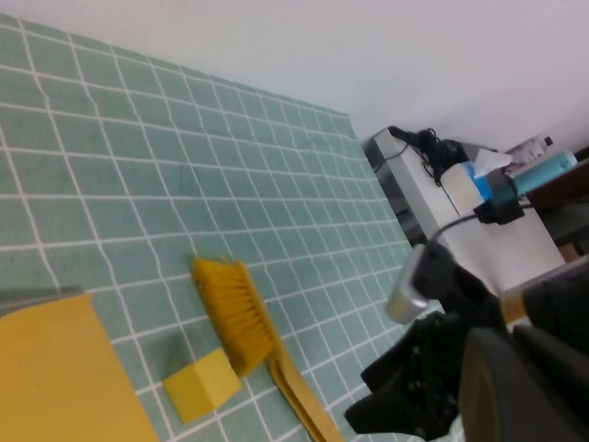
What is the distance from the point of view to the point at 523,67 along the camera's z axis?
1.141 m

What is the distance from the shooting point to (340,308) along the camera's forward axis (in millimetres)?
646

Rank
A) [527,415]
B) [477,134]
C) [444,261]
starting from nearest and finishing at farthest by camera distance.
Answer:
[527,415] < [444,261] < [477,134]

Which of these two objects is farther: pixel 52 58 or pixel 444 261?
pixel 52 58

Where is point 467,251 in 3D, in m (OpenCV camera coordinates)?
(0.357, 0.047, 1.131)

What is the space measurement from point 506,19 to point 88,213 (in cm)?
75.6

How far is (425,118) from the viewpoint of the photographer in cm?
117.3

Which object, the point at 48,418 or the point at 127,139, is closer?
the point at 48,418

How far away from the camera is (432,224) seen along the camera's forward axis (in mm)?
1079

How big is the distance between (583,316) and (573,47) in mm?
998

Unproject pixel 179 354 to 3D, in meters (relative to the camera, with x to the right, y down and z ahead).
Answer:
(-0.086, 0.097, 0.431)

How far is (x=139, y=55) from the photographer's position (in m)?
0.587

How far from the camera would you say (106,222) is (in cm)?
44.2

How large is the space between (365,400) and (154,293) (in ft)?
0.604

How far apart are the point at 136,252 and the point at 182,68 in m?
0.281

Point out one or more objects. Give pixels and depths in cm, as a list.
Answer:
- cube (202,385): 38.8 cm
- white cabinet (502,251): 133.8 cm
- brush (230,309): 48.1 cm

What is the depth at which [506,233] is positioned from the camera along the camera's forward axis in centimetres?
146.2

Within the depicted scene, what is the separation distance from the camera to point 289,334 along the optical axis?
54.7cm
